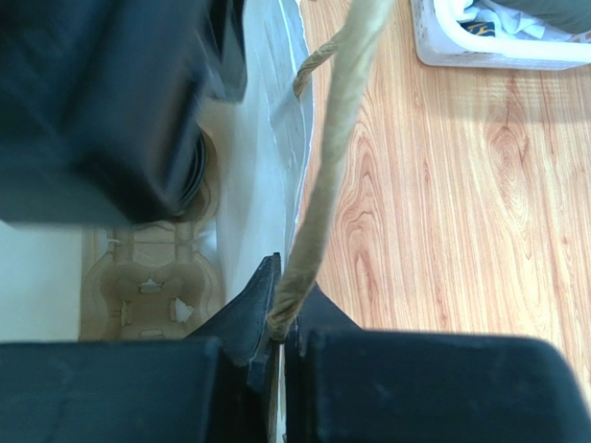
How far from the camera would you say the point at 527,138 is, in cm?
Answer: About 48.1 centimetres
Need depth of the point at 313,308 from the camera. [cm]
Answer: About 9.8 centimetres
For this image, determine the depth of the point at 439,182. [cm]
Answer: About 44.8 centimetres
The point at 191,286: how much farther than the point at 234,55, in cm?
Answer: About 20.7 centimetres
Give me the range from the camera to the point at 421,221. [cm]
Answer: About 43.7 centimetres
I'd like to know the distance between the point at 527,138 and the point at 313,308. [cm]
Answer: About 47.8 centimetres
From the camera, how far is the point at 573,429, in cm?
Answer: About 3.0 centimetres
